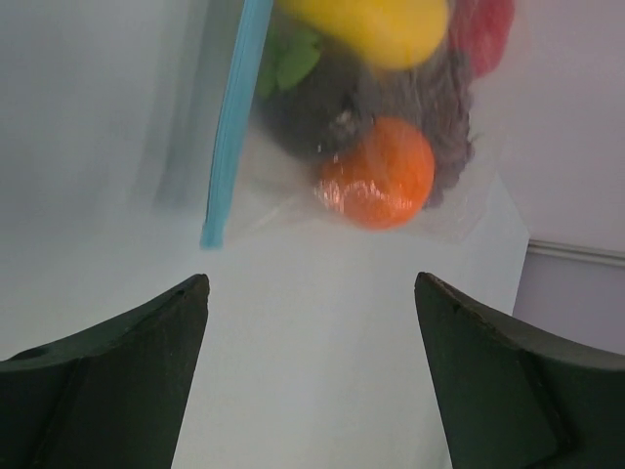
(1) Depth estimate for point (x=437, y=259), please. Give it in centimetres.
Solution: The depth is 44.5 cm.
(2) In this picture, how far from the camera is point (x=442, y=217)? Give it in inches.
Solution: The camera is 17.2 in from point (x=442, y=217).
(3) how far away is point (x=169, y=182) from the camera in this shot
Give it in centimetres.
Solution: It's 17.8 cm away.
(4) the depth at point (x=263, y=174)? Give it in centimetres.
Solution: That's 22.1 cm.
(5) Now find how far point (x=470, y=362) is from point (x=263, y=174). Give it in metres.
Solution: Approximately 0.156 m.
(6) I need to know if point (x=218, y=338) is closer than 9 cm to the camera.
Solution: nope
